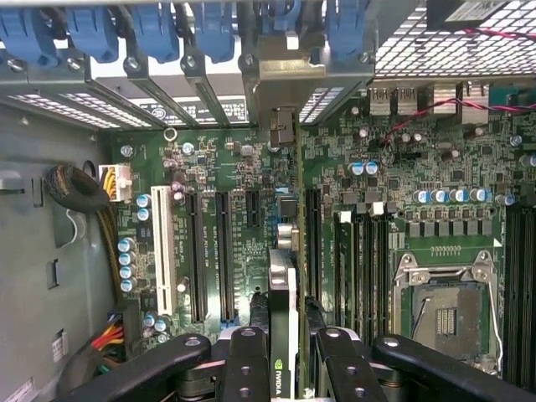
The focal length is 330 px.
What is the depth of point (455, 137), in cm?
22.8
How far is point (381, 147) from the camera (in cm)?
21.3
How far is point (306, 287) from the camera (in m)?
0.231
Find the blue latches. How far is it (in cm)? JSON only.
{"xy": [152, 28], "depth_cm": 10.0}
